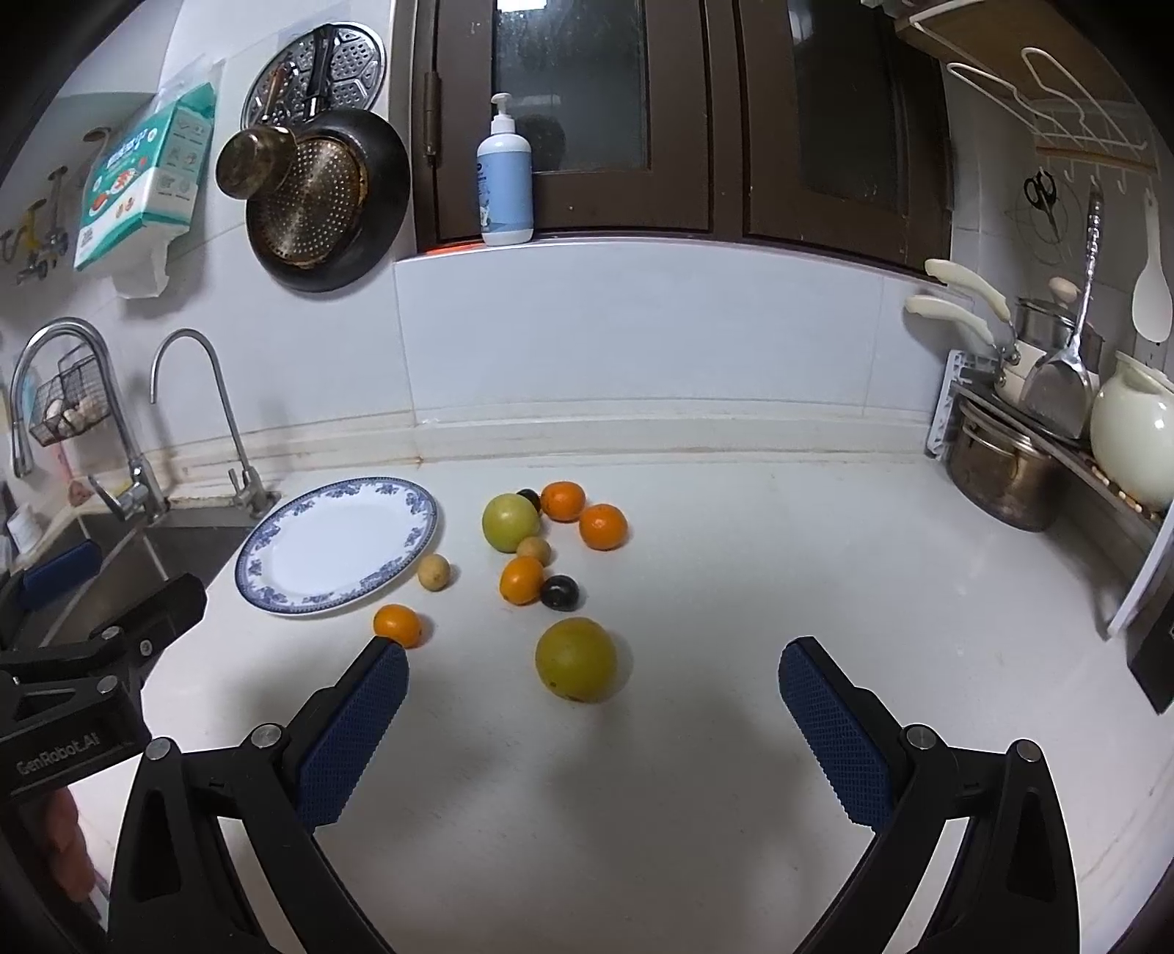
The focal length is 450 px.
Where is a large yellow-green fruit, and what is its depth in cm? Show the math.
Position in the image: (577, 658)
Edges: (534, 660), (618, 660)
Size in the image = 618 - 534 = 84 px
Real size: about 4.8 cm
Depth = focal length * real size / size in the image = 450 * 4.8 / 84 = 25.7 cm
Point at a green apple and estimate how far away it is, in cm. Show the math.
Position in the image: (511, 521)
Edges: (485, 540), (531, 502)
Size in the image = sqrt((531 - 485)^2 + (540 - 502)^2) = 60 px
Real size: about 5.0 cm
Depth = focal length * real size / size in the image = 450 * 5.0 / 60 = 37.5 cm
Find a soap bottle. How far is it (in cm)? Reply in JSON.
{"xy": [505, 183], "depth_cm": 38.8}
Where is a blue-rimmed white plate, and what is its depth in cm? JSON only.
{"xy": [338, 545], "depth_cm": 38.9}
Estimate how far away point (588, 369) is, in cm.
50.3
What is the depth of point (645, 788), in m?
0.208
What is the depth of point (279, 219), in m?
0.337
